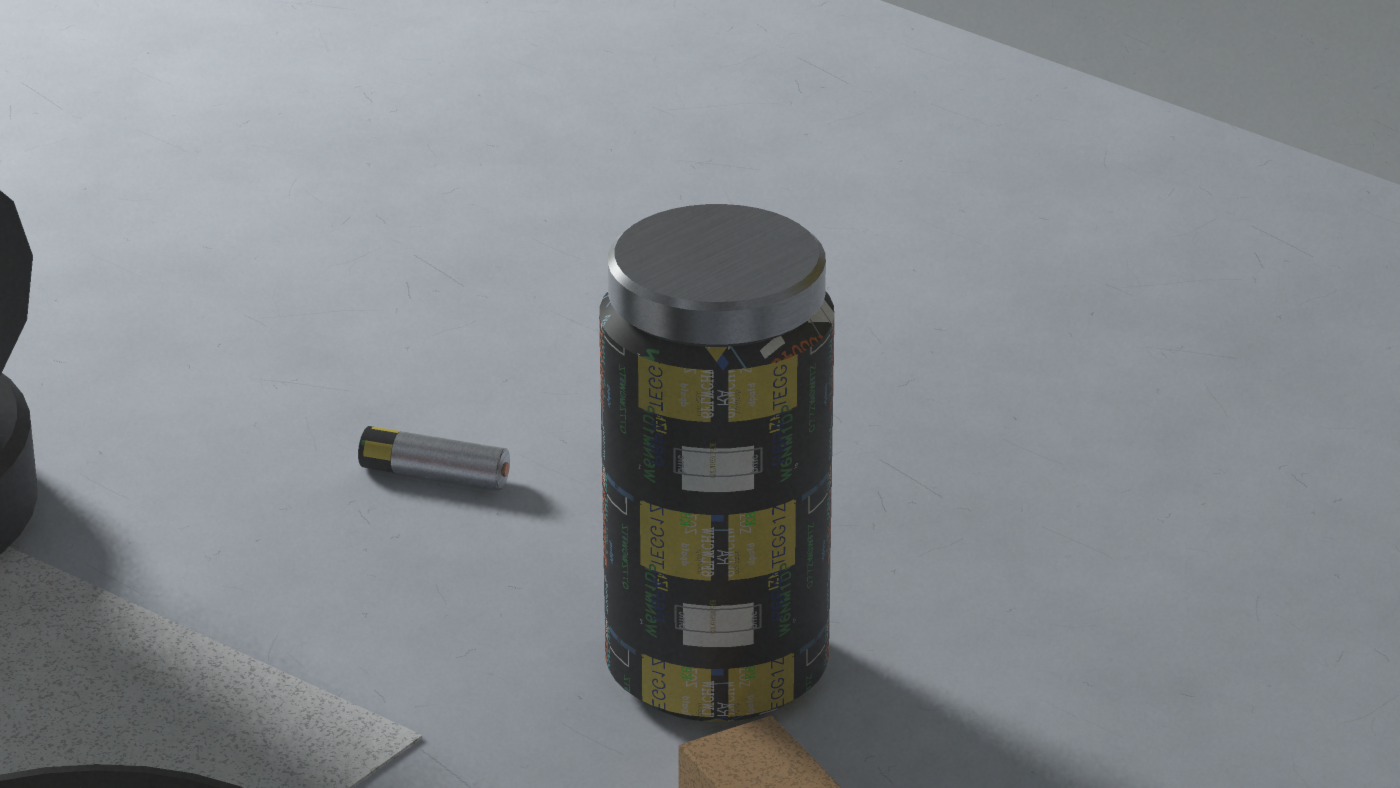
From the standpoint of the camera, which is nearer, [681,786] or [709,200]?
[681,786]

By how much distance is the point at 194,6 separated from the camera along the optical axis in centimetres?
167.3

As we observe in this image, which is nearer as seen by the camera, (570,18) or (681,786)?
(681,786)

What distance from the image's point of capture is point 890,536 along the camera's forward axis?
4.320ft

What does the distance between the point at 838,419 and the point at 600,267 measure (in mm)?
139

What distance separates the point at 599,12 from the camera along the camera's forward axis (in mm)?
1667

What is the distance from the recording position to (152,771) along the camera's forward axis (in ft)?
3.646

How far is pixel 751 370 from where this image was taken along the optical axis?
1.157 meters

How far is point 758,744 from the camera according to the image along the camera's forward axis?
3.876ft

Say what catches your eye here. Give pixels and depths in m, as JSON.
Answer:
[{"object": "battery", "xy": [434, 457], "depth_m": 1.339}]

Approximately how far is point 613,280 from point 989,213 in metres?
0.371

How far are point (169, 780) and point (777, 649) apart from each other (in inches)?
7.93

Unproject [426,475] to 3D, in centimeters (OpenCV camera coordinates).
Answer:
(-9.2, 2.7, 134.3)

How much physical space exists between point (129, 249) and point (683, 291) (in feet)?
1.295

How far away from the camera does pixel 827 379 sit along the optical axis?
1.184 metres

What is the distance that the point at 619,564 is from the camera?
3.968 ft

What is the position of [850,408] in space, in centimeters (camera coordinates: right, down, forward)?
(5.2, 0.5, 138.8)

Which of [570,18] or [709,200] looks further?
[570,18]
